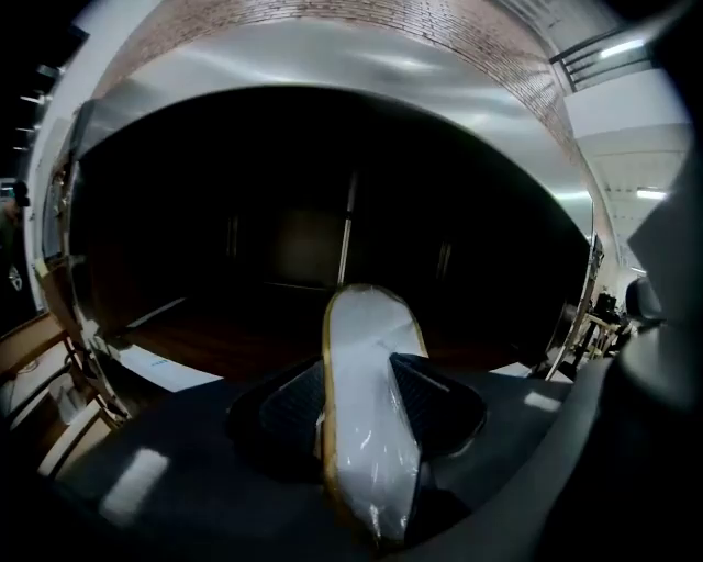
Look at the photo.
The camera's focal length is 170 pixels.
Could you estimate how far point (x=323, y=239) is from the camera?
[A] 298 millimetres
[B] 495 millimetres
[B] 495 millimetres
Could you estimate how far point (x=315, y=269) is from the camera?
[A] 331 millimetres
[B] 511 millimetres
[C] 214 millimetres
[B] 511 millimetres
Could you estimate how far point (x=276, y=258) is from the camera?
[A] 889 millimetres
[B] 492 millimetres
[B] 492 millimetres
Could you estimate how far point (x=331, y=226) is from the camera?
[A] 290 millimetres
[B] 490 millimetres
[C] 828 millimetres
[B] 490 millimetres
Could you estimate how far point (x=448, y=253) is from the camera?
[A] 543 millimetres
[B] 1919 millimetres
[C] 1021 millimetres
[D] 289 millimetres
[A] 543 millimetres
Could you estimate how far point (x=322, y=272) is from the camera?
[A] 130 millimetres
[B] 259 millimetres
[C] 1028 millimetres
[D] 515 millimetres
[D] 515 millimetres
